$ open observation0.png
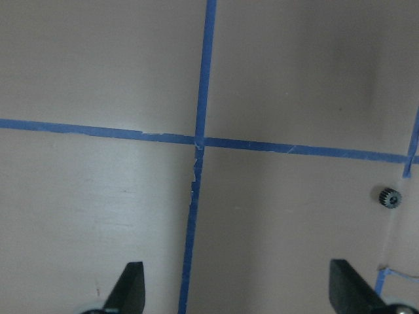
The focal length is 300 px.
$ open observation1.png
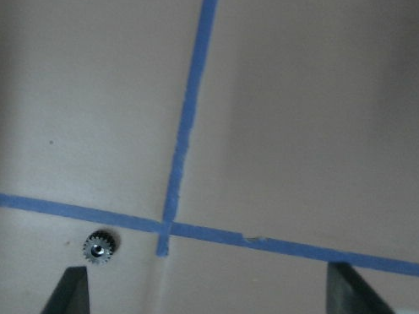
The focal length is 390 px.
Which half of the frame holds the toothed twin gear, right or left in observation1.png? Left.
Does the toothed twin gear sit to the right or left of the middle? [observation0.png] Right.
